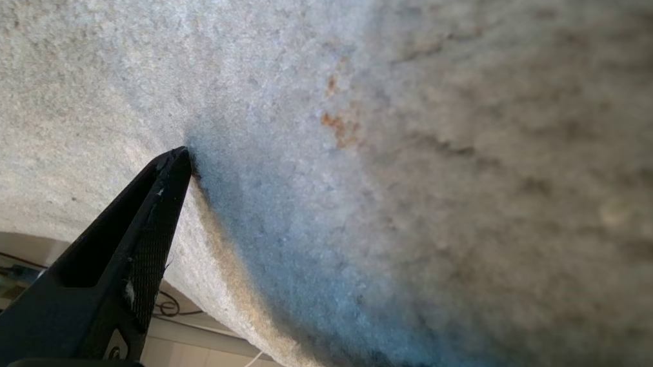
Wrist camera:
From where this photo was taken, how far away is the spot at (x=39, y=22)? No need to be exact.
~5 in.

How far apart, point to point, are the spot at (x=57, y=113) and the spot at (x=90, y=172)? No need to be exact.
~2 in.

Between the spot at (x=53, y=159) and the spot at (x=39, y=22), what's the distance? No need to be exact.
~5 in.

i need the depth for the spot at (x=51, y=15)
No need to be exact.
~5 in.

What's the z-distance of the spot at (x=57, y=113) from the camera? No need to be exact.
~7 in.

